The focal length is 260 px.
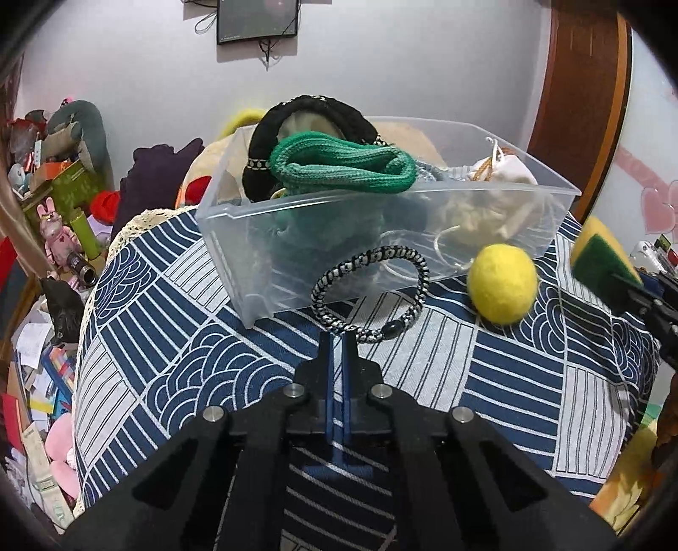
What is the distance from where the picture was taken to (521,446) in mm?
86

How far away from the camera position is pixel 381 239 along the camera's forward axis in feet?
0.410

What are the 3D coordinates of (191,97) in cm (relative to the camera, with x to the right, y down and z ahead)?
(-78.1, -93.2, 97.3)

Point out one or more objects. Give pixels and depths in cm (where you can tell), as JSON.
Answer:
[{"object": "bracelet", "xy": [370, 293]}, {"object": "bin", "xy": [263, 237], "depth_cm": 10.7}]

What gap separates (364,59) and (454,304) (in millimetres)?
1516

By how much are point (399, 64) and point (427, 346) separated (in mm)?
1623

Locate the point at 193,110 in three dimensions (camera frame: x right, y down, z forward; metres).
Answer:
(-0.781, -0.875, 1.034)

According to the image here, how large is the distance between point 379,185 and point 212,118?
4.831ft

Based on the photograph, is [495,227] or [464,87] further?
[464,87]

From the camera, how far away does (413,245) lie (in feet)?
0.439

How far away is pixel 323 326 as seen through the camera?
14.6cm

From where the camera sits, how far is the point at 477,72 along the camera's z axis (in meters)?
1.189

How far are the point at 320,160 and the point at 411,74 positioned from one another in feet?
5.351

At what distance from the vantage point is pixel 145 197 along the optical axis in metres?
0.464

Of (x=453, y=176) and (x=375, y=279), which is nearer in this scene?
(x=375, y=279)

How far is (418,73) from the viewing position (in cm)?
117.6

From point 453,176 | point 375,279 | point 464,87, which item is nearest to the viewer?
point 375,279

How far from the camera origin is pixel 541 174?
16.7cm
